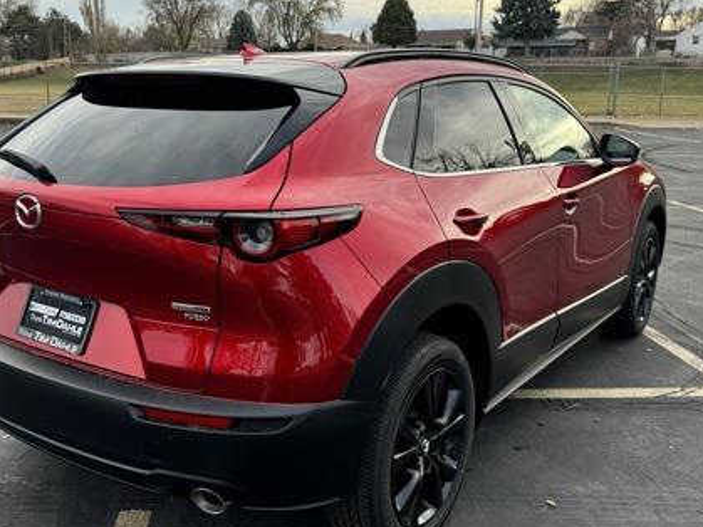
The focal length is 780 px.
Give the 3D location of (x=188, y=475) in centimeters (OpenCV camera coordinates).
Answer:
(-47, 61, 221)

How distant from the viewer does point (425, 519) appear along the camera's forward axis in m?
2.79

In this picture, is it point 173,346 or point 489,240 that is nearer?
point 173,346

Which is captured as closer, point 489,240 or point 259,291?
point 259,291

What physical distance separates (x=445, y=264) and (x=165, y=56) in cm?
164

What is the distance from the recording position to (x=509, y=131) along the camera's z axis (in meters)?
3.42

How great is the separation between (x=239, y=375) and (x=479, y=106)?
1.70m

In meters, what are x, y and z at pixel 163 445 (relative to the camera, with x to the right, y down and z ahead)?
(-0.54, 0.52, 2.21)

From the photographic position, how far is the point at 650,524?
9.86 feet

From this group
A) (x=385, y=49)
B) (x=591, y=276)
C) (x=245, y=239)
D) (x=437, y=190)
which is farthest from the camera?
(x=591, y=276)

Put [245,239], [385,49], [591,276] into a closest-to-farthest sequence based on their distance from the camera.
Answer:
1. [245,239]
2. [385,49]
3. [591,276]

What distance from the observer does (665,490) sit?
3.25 meters

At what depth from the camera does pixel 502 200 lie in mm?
3075

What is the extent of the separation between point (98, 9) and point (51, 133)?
7965 cm

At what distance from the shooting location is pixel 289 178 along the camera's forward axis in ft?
7.34

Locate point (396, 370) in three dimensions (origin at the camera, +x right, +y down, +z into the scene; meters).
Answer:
(0.14, 0.34, 2.47)

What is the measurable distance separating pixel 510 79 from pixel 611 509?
6.23 feet

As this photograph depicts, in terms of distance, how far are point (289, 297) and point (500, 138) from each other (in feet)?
5.13

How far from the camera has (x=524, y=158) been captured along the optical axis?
3.43 meters

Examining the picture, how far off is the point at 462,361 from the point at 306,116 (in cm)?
104

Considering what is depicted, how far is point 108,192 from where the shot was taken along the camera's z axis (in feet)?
7.49

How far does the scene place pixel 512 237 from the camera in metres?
3.11

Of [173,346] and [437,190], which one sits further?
[437,190]
